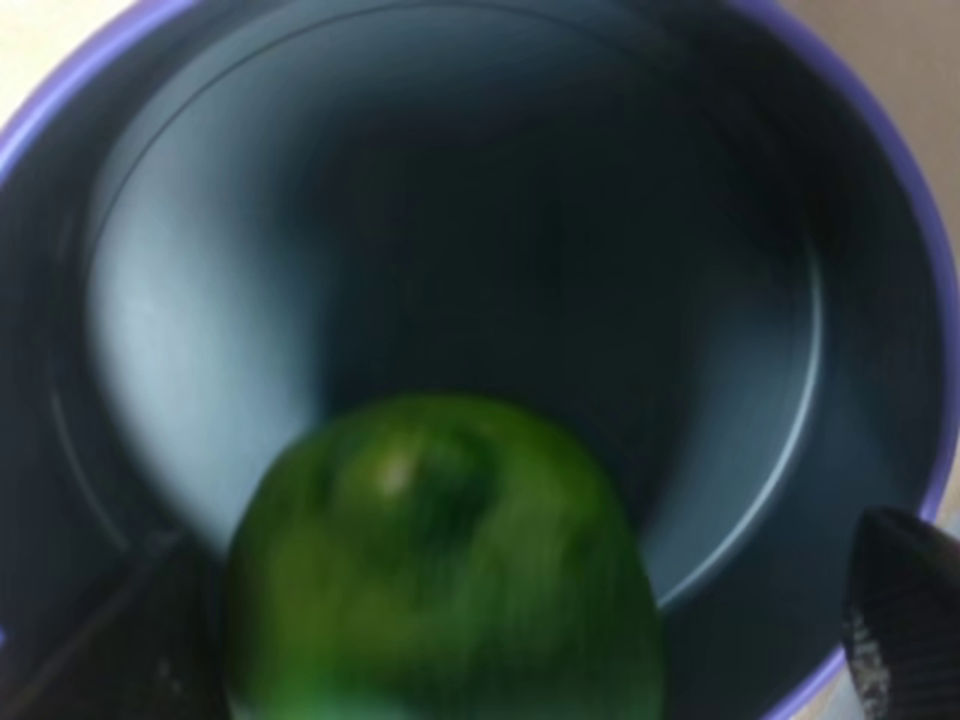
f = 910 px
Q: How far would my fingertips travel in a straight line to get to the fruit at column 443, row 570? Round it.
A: around 0.02 meters
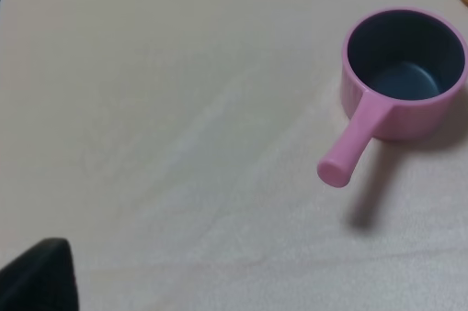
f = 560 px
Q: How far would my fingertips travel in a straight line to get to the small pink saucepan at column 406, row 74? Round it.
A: around 0.35 meters
